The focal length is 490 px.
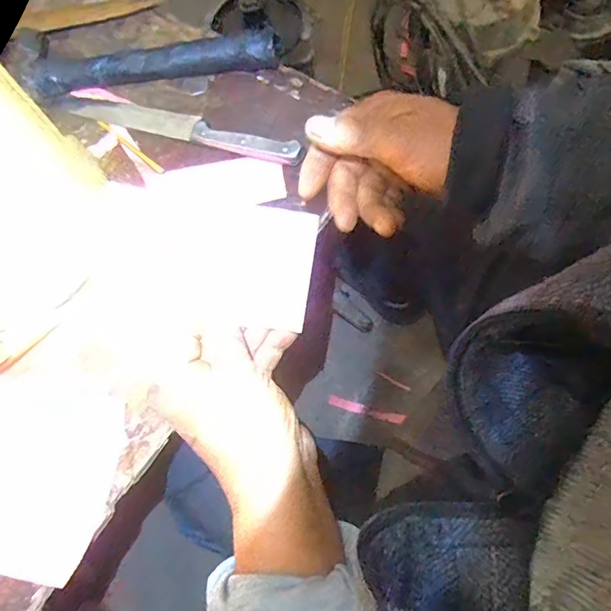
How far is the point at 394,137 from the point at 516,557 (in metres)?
0.244

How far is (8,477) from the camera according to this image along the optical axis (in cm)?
41.3

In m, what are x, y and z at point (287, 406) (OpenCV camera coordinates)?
(-0.011, 0.061, 0.297)

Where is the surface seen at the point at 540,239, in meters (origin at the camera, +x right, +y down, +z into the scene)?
(0.158, -0.044, 0.333)

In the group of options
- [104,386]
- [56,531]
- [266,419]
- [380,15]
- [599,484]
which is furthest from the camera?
[380,15]

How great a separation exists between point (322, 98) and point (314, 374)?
624 millimetres

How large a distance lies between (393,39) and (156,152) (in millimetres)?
983

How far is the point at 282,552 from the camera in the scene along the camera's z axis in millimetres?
263

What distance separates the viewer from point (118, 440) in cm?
42.6

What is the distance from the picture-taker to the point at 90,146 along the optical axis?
0.518 m

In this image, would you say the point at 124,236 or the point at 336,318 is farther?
the point at 336,318

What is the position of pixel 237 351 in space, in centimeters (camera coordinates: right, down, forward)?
(-4.2, 2.9, 30.9)

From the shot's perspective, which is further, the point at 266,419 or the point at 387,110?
the point at 387,110

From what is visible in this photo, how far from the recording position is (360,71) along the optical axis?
1263 millimetres

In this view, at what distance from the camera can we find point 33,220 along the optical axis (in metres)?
0.485

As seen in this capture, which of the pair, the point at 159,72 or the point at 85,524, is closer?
the point at 85,524

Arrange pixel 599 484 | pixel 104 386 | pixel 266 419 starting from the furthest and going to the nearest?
pixel 104 386
pixel 266 419
pixel 599 484

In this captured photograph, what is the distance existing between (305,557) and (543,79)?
107.5cm

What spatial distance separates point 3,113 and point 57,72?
0.082m

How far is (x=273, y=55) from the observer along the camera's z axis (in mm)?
500

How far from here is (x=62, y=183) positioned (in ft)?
1.608

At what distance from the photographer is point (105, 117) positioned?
21.01 inches

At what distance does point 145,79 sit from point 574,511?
54.5 cm
